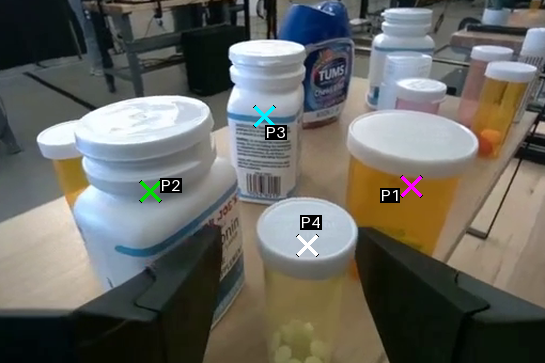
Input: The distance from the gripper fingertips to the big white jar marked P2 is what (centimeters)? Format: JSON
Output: {"answer_cm": 4.8}
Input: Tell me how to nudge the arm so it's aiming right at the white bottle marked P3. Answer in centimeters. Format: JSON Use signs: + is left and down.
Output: {"left_cm": 1.0, "down_cm": -2.7}
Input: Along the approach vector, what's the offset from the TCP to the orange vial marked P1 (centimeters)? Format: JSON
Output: {"answer_cm": 1.2}
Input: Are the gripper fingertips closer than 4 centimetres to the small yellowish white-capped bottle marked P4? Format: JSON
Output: {"answer": true}
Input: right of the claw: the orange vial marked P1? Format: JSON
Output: {"answer": true}
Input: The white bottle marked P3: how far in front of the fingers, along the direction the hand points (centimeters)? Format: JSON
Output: {"answer_cm": 7.8}
